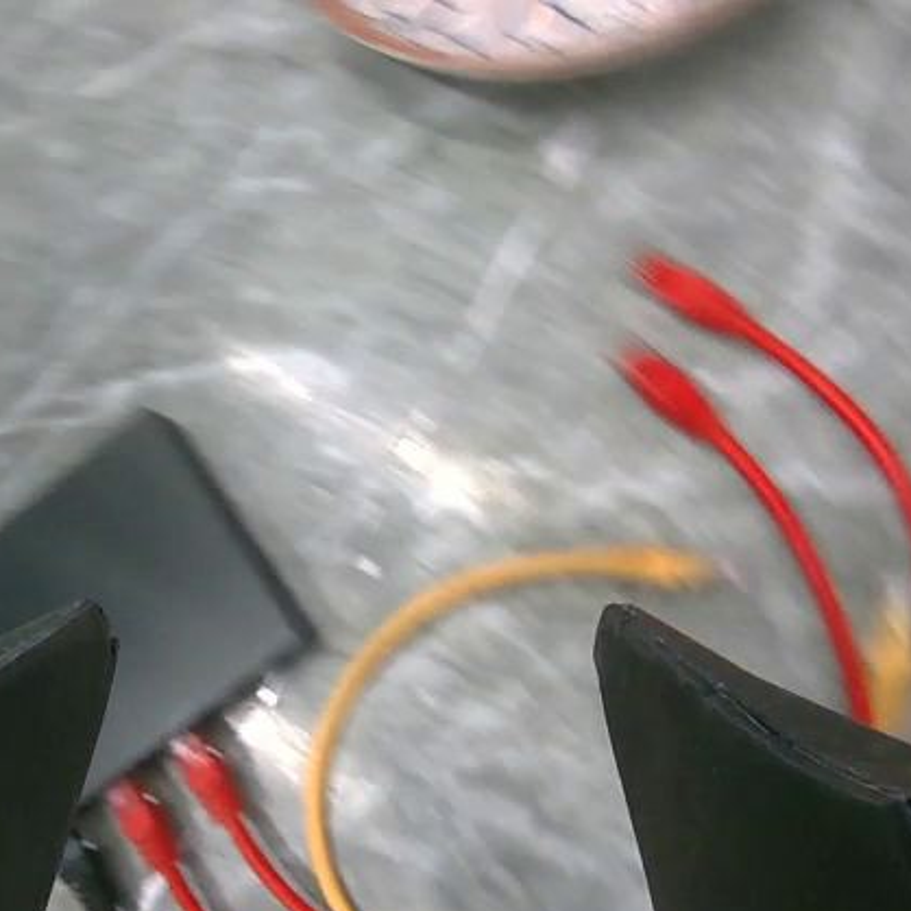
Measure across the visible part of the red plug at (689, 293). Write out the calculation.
Real size ≈ 4.3 cm
Edge pixels: (639, 260), (746, 331)
Size in the image = sqrt((746 - 639)^2 + (331 - 260)^2) = 128 px
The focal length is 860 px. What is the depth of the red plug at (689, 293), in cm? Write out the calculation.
Depth = focal length * real size / size in the image = 860 * 4.3 / 128 = 28.9 cm
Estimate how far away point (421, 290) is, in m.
0.308
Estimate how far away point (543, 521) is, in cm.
28.8
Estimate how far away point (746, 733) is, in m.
0.089
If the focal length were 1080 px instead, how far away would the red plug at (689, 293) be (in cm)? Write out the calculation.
Depth = focal length * real size / size in the image = 1080 * 4.3 / 128 = 36.3 cm
